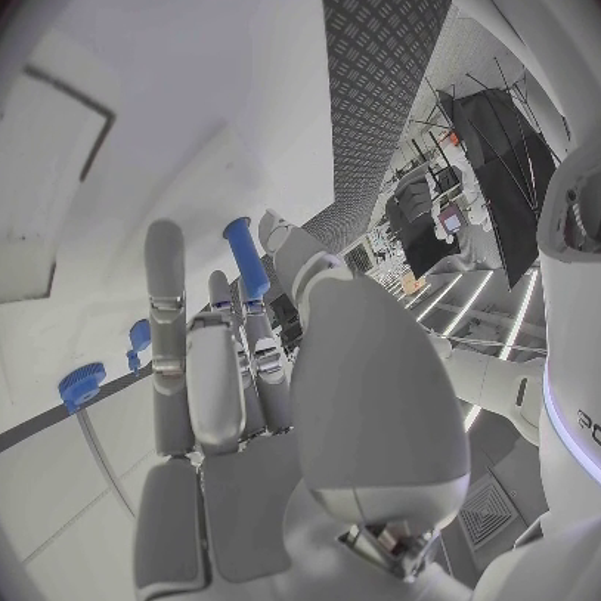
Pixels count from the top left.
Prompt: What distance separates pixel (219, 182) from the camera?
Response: 3.7 inches

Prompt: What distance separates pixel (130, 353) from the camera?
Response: 6.6 inches

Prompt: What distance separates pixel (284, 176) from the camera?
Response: 5.0 inches

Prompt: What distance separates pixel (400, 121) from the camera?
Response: 5.5 inches

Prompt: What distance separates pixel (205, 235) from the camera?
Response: 4.8 inches

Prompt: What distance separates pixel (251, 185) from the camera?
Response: 4.5 inches

